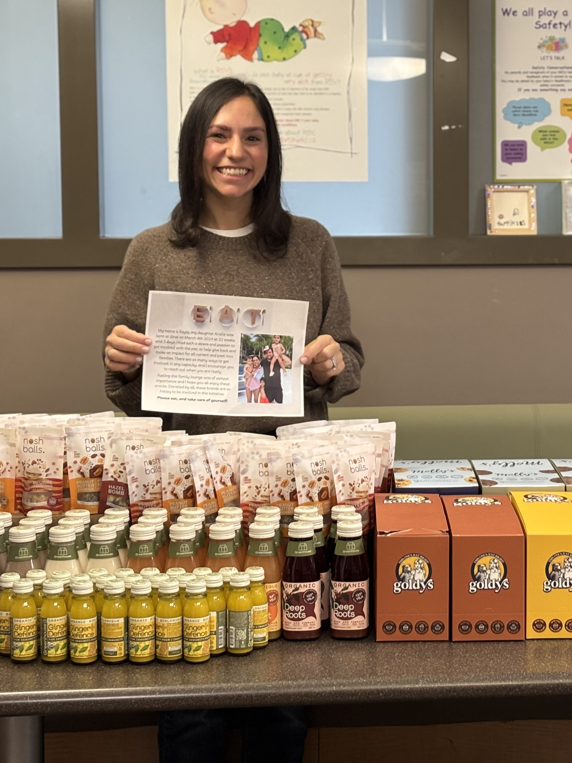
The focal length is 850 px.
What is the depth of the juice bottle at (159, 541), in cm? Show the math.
Edge pixels: (138, 518), (164, 570)
Physical span: about 9.9 cm
Apparent span = sqrt((164 - 138)^2 + (570 - 518)^2) = 58 px
Distance = focal length * physical span / apparent span = 850 * 9.9 / 58 = 145.1 cm
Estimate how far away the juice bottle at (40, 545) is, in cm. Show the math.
Edge pixels: (20, 519), (44, 568)
Physical span: about 9.2 cm
Apparent span = sqrt((44 - 20)^2 + (568 - 519)^2) = 55 px
Distance = focal length * physical span / apparent span = 850 * 9.2 / 55 = 142.2 cm
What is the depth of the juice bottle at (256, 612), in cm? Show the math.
Edge pixels: (254, 566), (262, 647)
Physical span: about 12.9 cm
Apparent span = sqrt((262 - 254)^2 + (647 - 566)^2) = 81 px
Distance = focal length * physical span / apparent span = 850 * 12.9 / 81 = 135.4 cm
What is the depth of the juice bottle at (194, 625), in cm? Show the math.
Edge pixels: (196, 577), (197, 662)
Physical span: about 12.9 cm
Apparent span = sqrt((197 - 196)^2 + (662 - 577)^2) = 85 px
Distance = focal length * physical span / apparent span = 850 * 12.9 / 85 = 129.0 cm
